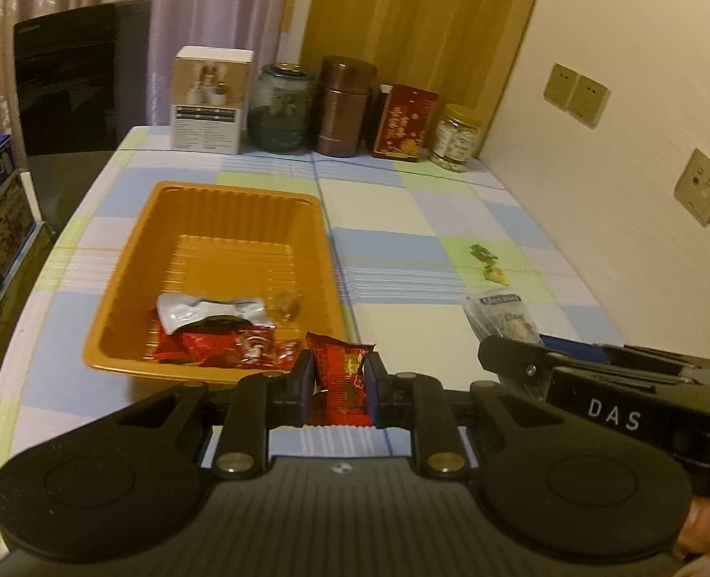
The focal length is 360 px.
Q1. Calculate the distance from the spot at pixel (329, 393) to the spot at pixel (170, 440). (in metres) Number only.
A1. 0.079

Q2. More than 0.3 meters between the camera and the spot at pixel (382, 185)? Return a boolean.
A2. True

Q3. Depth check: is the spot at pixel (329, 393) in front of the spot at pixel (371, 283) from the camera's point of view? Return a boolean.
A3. True

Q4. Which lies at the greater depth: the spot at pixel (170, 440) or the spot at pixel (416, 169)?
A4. spot at pixel (416, 169)

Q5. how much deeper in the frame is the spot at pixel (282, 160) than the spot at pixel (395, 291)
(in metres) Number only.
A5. 0.183

